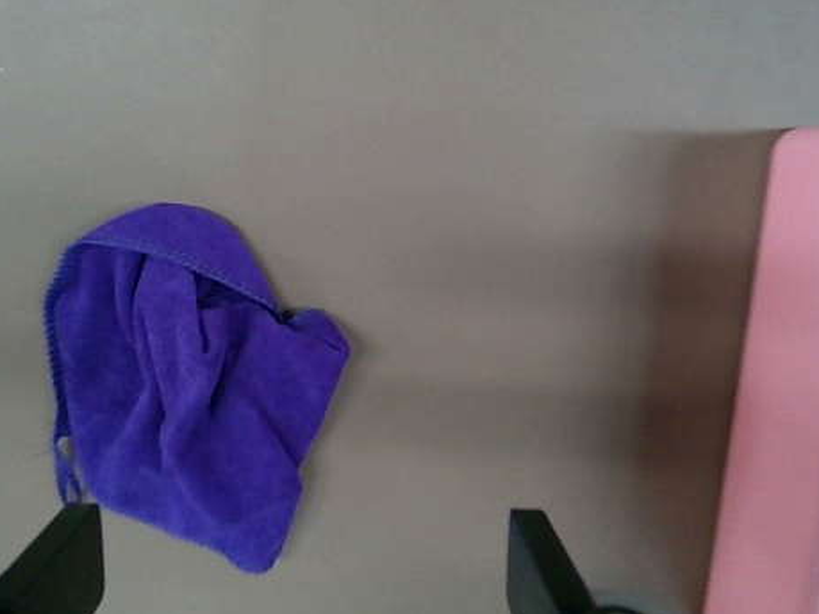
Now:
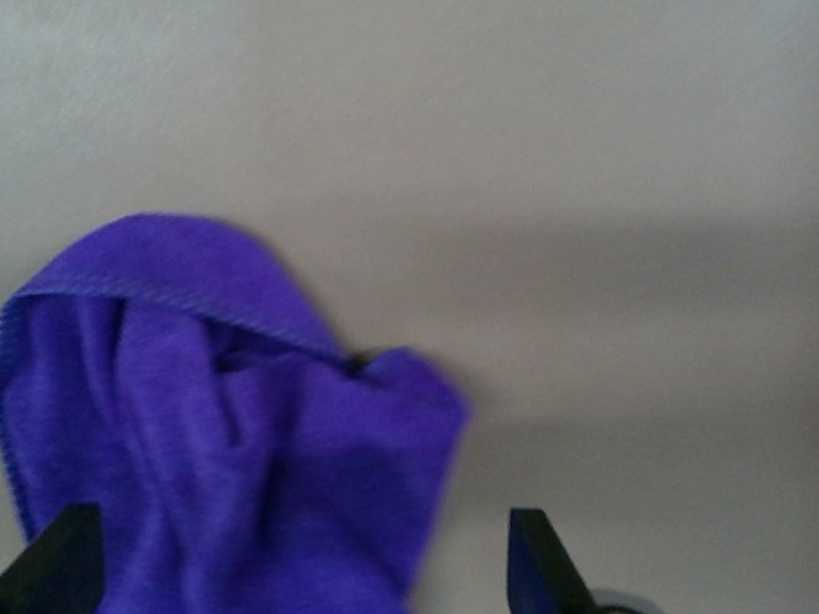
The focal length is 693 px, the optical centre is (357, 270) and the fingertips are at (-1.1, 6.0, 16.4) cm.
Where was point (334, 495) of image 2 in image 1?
[261, 394]
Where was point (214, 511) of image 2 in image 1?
[188, 389]
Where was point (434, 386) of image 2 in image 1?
[333, 335]
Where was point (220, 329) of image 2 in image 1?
[204, 280]
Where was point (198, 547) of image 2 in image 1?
[174, 410]
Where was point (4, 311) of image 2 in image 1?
[66, 250]
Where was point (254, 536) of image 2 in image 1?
[208, 412]
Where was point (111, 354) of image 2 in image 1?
[133, 287]
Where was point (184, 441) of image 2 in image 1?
[173, 346]
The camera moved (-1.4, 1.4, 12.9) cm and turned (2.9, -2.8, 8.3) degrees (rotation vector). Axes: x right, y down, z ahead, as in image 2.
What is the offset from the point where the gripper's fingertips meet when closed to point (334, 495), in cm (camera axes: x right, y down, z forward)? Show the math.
In image 1: (261, 394)
Lens distortion: small
Corrected for the turn = (261, 394) rotated by (-2.9, 2.8, -8.3) degrees = (316, 440)
Shift in y = 440 - 495 = -55 px
Pixels from centre = 440 - 270 = 170 px
Depth = (focal length * move down - pixels from centre * move ahead) / shift = (693 * 1.4 - 170 * 12.9) / (-55) = (970.2 - 2193) / (-55) = -1222.8 / (-55) = 22.2 cm
Right of the camera = (x - centre x) * depth / focal length = (334 - 357) * 22.2 / 693 = -0.7 cm
Down from the camera = (y - centre y) * depth / focal length = (495 - 270) * 22.2 / 693 = 7.2 cm
From the fingertips = (right, down, depth) - fingertips = (-0.7, 7.2, 22.2) - (-1.1, 6.0, 16.4) = (0.4, 1.2, 5.8) cm
Between the fingers? no
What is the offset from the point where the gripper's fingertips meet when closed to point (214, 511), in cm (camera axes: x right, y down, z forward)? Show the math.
In image 1: (188, 389)
Lens distortion: small
Corrected for the turn = (188, 389) rotated by (-2.9, 2.8, -8.3) degrees = (243, 445)
Shift in y = 445 - 511 = -66 px
Pixels from centre = 445 - 270 = 175 px
Depth = (focal length * move down - pixels from centre * move ahead) / shift = (693 * 1.4 - 175 * 12.9) / (-66) = (970.2 - 2257.5) / (-66) = -1287.3 / (-66) = 19.5 cm
Right of the camera = (x - centre x) * depth / focal length = (214 - 357) * 19.5 / 693 = -4.0 cm
Down from the camera = (y - centre y) * depth / focal length = (511 - 270) * 19.5 / 693 = 6.8 cm
From the fingertips = (right, down, depth) - fingertips = (-4.0, 6.8, 19.5) - (-1.1, 6.0, 16.4) = (-2.9, 0.8, 3.1) cm
Between the fingers? no
